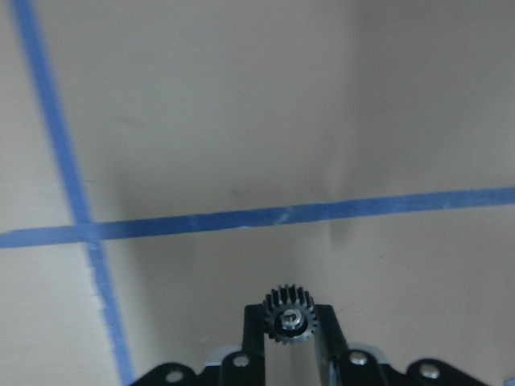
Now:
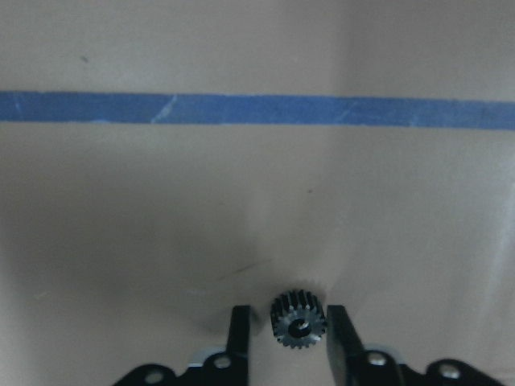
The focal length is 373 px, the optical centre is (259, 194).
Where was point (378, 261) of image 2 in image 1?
[431, 299]
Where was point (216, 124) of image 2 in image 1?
[316, 221]
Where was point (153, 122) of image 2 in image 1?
[276, 224]
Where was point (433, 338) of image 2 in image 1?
[477, 349]
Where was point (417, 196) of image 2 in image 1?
[453, 253]
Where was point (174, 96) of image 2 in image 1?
[288, 207]
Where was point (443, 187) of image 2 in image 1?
[471, 245]
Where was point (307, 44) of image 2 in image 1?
[372, 168]
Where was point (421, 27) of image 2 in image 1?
[444, 149]
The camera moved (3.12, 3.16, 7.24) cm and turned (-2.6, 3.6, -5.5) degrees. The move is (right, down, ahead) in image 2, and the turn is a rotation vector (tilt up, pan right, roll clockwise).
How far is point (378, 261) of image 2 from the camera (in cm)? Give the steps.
In image 1: (431, 299)
Lens distortion: small
With the camera's turn undone = (431, 299) rotated by (2.6, -3.6, 5.5) degrees = (392, 293)
Parallax in y = 293 - 261 = 32 px
Pixels from centre = 293 - 194 = 99 px
Depth = (focal length × move down - pixels from centre × move ahead) / parallax = (373 × 3.16 - 99 × 7.24) / 32 = (1178.68 - 716.76) / 32 = 461.92 / 32 = 14.4 cm
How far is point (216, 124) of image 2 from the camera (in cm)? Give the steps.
In image 1: (316, 221)
Lens distortion: small
With the camera's turn undone = (316, 221) rotated by (2.6, -3.6, 5.5) degrees = (290, 208)
Parallax in y = 208 - 124 = 84 px
Pixels from centre = 208 - 194 = 14 px
Depth = (focal length × move down - pixels from centre × move ahead) / parallax = (373 × 3.16 - 14 × 7.24) / 84 = (1178.68 - 101.36) / 84 = 1077.32 / 84 = 12.8 cm
